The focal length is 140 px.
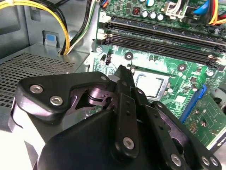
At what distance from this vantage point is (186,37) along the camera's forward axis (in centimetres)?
14.4

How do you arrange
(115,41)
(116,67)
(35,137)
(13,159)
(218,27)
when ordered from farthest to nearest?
1. (116,67)
2. (115,41)
3. (218,27)
4. (13,159)
5. (35,137)

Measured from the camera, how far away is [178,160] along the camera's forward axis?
6.6cm

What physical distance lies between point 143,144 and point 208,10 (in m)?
0.122

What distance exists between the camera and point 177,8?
0.428 ft

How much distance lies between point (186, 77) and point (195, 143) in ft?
0.424

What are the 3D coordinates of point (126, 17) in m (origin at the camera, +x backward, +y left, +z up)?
(-0.169, -0.017, 0.081)

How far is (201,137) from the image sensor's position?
0.583ft

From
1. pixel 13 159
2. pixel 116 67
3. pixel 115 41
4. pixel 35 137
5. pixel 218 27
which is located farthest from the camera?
pixel 116 67

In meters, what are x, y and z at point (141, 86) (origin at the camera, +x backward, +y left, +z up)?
(-0.212, -0.043, -0.003)

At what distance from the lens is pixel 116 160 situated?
0.061 meters

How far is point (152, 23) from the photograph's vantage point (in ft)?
0.529

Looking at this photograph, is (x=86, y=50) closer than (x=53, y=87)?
No

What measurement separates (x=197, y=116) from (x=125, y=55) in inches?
5.19

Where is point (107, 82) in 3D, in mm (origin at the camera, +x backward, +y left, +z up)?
(-112, 4, 1)

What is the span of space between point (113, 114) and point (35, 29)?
194 mm

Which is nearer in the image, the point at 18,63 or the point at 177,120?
the point at 177,120

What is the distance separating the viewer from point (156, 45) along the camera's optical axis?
178 millimetres

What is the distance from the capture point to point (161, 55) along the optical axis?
18.6cm

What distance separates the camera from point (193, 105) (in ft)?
0.685

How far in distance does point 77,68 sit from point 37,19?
10.1 cm

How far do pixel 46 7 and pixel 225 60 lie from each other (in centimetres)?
20.0

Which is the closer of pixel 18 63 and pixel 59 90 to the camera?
pixel 59 90
